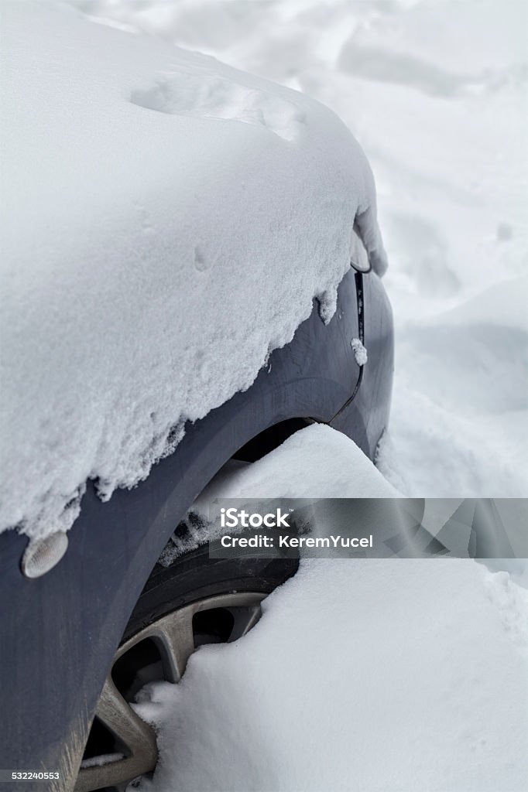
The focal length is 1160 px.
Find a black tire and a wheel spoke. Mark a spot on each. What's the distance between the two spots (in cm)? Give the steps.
Black tire: at (204, 583), depth ≈ 192.4 cm
Wheel spoke: at (176, 641), depth ≈ 194.0 cm
Gap in the image plane ≈ 11.2 cm
Depth gap = 194.0 - 192.4 = 1.6 cm
Distance = √(gap in the image plane² + depth gap²) = √(11.2² + 1.6²) = 11.3 cm
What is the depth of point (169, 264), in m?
1.670
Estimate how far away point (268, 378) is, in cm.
188.5
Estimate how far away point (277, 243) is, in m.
1.882
